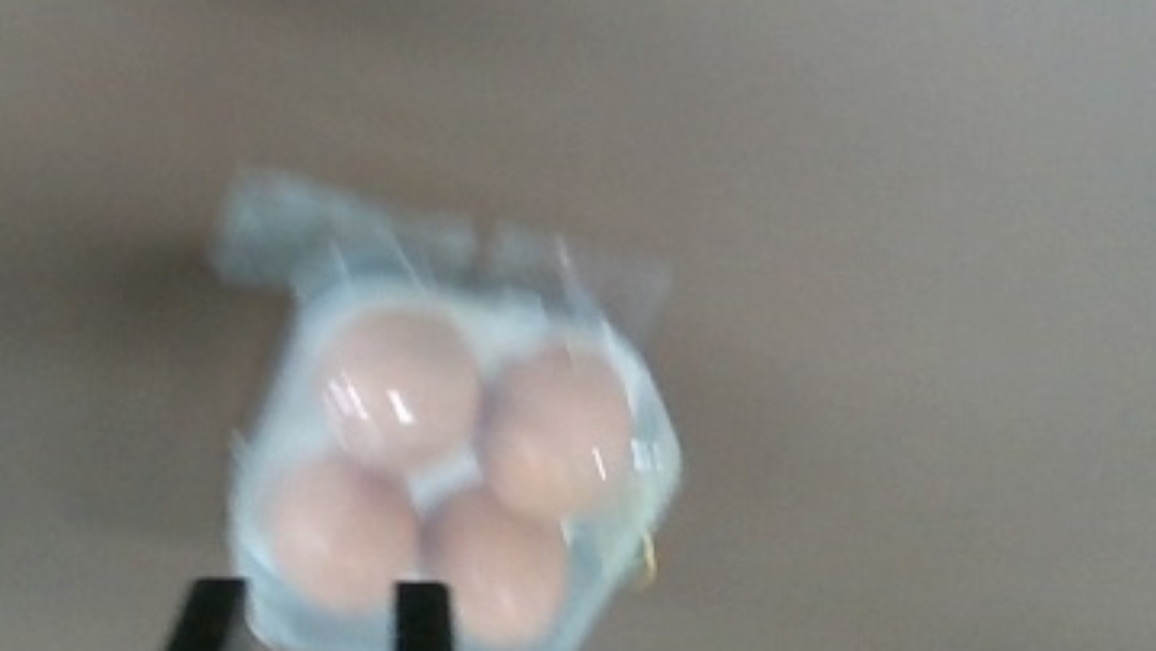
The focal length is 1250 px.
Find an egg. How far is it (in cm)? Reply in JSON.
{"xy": [397, 378], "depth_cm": 31.9}
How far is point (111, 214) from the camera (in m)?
0.333
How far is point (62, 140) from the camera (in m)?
0.322
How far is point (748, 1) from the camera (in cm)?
33.9
